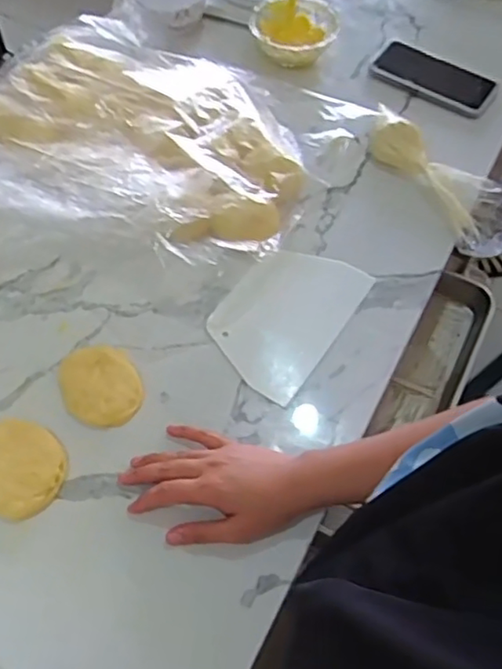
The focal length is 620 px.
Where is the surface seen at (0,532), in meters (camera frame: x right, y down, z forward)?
(-0.215, 0.170, 0.525)

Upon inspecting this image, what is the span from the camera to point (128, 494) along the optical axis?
0.548m

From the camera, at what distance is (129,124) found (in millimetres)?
714

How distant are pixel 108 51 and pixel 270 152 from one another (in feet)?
0.902

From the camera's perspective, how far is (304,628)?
0.915 feet

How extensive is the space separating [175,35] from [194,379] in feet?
1.747

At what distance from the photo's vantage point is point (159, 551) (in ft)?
1.721

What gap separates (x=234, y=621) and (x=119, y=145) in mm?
503

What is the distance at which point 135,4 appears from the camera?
845 millimetres

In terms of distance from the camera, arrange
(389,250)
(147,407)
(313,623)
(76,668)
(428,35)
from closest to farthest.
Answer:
(313,623), (76,668), (147,407), (389,250), (428,35)

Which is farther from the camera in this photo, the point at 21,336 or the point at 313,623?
the point at 21,336

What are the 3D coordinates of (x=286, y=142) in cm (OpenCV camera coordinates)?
(4.2, -22.8, 75.1)

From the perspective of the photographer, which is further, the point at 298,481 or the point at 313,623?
the point at 298,481

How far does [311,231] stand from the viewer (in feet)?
2.356

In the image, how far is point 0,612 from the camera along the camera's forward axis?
49.4 cm

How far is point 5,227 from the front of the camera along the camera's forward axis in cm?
62.8

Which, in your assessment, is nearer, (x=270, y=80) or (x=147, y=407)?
(x=147, y=407)

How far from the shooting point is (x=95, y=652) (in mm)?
484

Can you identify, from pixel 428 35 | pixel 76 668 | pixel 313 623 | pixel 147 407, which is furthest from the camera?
pixel 428 35

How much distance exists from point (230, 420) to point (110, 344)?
0.480 ft

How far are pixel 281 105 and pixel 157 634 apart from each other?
0.621 meters

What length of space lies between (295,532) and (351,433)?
0.107 m

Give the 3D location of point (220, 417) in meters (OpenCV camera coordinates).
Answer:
(-0.029, 0.079, 0.589)
